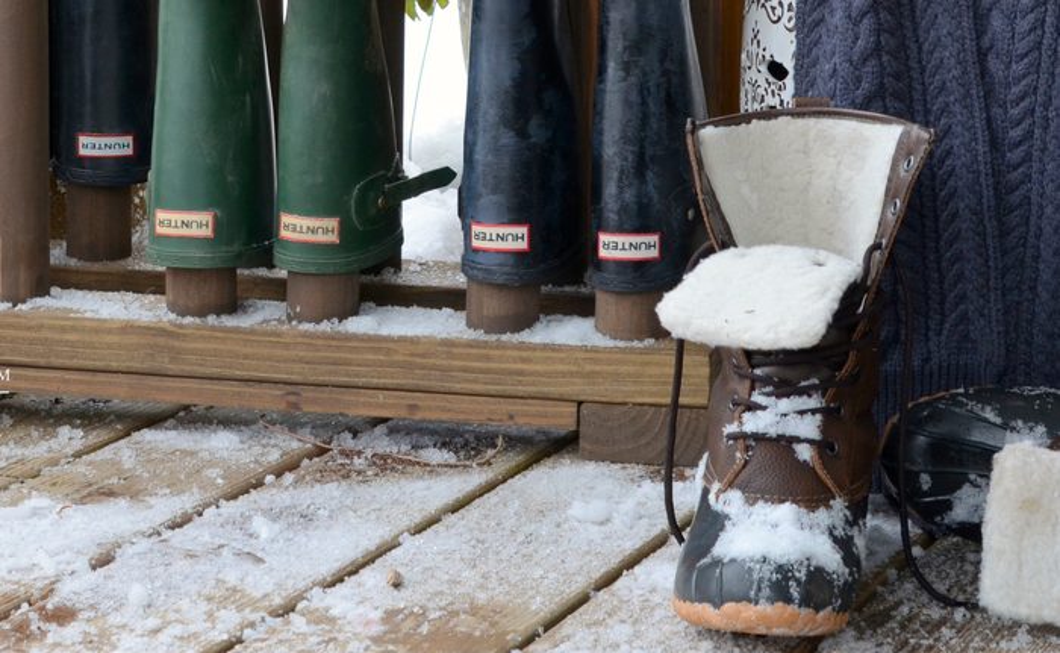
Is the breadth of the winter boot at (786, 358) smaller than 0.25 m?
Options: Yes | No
Yes
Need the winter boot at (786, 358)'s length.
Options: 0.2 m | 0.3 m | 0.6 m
0.3 m
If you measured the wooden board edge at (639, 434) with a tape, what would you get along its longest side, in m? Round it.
0.1 m
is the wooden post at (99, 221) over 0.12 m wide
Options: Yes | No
No
